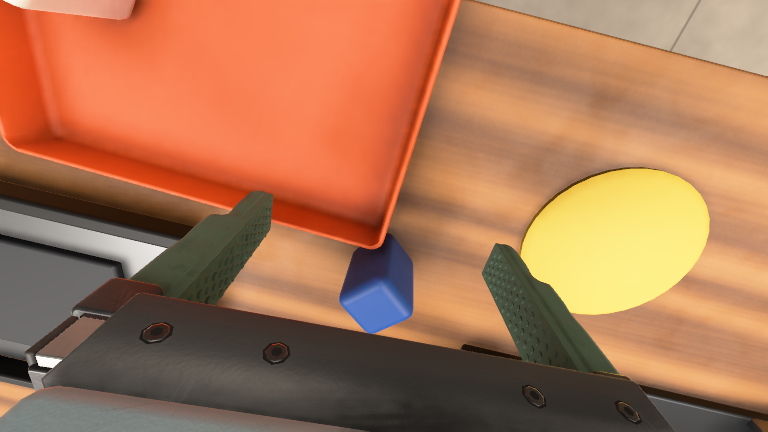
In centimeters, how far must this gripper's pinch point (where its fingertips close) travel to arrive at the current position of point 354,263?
4.8

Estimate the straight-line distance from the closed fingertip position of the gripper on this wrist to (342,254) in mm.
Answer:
75

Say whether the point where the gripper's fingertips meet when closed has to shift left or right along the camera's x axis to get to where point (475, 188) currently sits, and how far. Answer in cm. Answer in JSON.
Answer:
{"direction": "right", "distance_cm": 5.7}

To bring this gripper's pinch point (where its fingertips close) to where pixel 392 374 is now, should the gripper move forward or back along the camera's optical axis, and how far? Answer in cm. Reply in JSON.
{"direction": "back", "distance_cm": 9.6}

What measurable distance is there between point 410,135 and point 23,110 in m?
0.22

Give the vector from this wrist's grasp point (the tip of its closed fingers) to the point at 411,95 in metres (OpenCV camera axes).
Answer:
(0.015, -0.075, 0.012)

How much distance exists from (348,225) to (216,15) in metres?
0.13

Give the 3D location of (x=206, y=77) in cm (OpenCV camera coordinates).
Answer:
(-9.9, -7.7, 16.9)

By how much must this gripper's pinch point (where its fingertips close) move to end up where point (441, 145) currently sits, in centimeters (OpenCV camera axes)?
(3.4, -5.2, 2.6)

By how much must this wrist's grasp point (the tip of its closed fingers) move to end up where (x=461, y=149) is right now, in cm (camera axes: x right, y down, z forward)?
(4.6, -4.9, 2.6)

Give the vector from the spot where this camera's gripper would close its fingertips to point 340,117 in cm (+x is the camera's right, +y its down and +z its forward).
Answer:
(-2.5, -6.6, 2.0)

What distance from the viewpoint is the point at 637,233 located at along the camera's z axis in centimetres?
18.6

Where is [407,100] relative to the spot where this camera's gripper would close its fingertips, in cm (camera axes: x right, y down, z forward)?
(1.3, -7.3, 1.3)

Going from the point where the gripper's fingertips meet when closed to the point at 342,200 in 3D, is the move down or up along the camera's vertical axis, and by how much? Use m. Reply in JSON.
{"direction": "up", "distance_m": 0.020}

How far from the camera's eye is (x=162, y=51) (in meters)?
0.17

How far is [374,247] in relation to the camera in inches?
7.03

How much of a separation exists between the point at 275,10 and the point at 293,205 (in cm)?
10.6

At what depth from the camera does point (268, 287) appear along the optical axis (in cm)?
23.9

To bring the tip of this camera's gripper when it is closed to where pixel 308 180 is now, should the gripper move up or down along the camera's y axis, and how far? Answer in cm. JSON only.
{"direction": "up", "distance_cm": 3.2}

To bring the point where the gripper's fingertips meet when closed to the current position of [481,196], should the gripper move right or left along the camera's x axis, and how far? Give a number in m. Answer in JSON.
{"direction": "right", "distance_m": 0.061}
